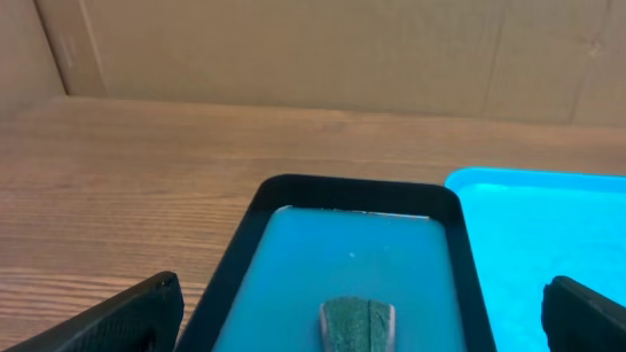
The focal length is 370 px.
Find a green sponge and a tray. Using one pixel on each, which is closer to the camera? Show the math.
Green sponge: at (358, 319), depth: about 24.5 cm
Tray: at (623, 233), depth: about 36.9 cm
Depths: 24.5 < 36.9
Closer to the camera: green sponge
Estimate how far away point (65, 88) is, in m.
0.626
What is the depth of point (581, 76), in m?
0.571
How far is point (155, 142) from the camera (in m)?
0.496
